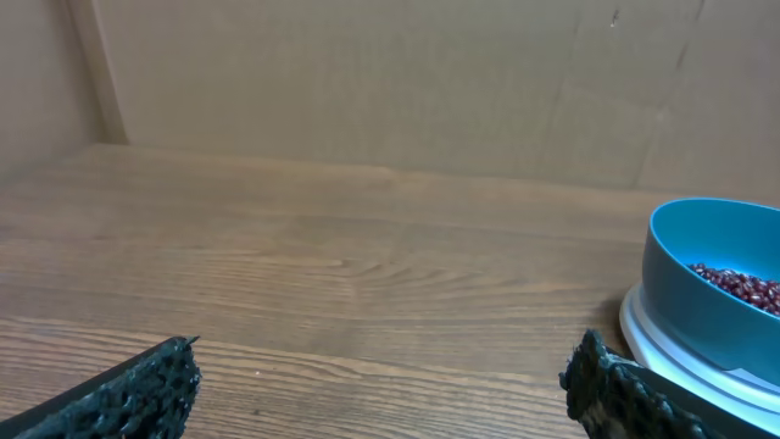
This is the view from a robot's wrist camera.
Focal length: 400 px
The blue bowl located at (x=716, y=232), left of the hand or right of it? right
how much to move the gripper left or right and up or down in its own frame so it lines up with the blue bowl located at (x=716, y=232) 279 mm right, 85 mm down
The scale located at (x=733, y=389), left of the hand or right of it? right
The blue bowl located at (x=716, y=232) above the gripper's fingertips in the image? yes
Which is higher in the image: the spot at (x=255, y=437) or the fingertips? the fingertips
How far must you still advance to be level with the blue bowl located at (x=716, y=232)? 227 mm
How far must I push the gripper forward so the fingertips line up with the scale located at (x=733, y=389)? 109 mm
